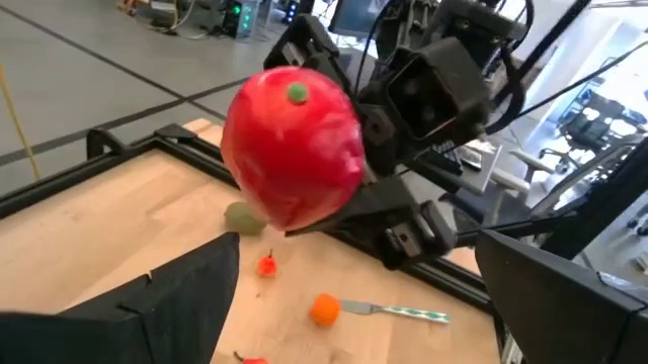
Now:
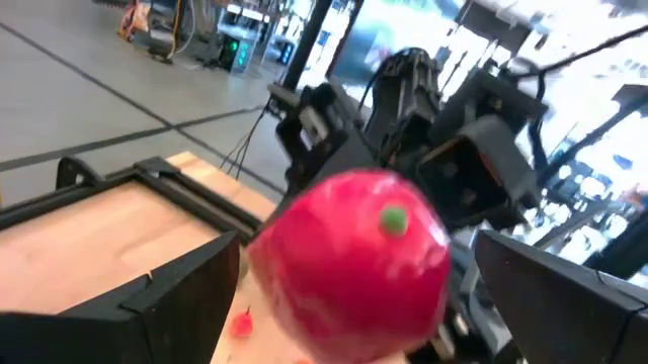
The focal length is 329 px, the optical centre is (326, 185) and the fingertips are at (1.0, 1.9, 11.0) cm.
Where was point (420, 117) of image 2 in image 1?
[403, 50]
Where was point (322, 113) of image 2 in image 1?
[303, 48]
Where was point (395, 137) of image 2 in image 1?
[384, 72]
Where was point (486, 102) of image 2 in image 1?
[454, 25]
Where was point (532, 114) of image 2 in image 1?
[501, 34]
